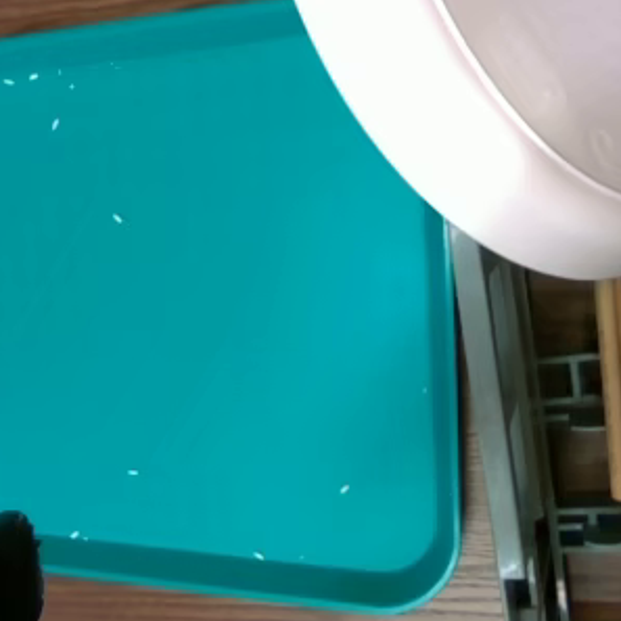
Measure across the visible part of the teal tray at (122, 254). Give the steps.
Actual size ≈ 30.3 cm
Opposite edges: (83, 30), (168, 586)
Size in the image = √((168 − 83)² + (586 − 30)²) = 562 px
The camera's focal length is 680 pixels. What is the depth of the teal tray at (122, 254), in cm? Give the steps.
Depth = focal length × actual size ÷ size in the image = 680 × 30.3 ÷ 562 = 36.7 cm
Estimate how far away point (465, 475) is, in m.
0.333
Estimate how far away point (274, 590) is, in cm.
36.2
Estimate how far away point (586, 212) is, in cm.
15.4
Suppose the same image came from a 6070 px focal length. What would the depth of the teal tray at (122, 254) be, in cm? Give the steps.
Depth = focal length × actual size ÷ size in the image = 6070 × 30.3 ÷ 562 = 327.3 cm
